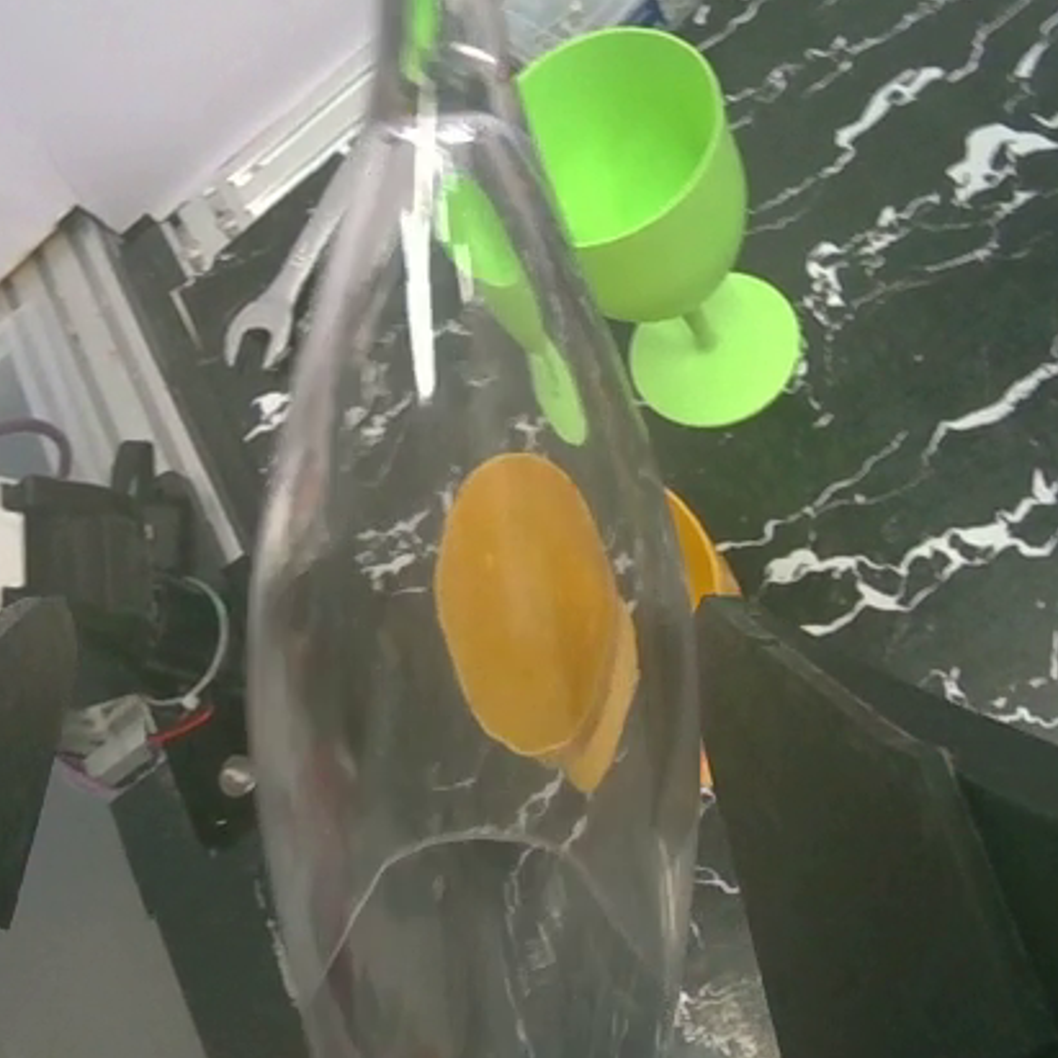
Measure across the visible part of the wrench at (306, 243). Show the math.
Physical size ≈ 11.5 cm
Edge pixels: (262, 332), (350, 155)
Size in the image = √((350 − 262)² + (332 − 155)²) = 198 px
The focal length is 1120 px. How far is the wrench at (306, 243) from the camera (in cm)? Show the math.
Distance = focal length × physical size / size in the image = 1120 × 11.5 / 198 = 65.1 cm
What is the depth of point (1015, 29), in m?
0.479
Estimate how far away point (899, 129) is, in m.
0.489
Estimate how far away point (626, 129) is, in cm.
38.6
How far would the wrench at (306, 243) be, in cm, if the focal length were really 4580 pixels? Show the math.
Distance = focal length × physical size / size in the image = 4580 × 11.5 / 198 = 266.0 cm
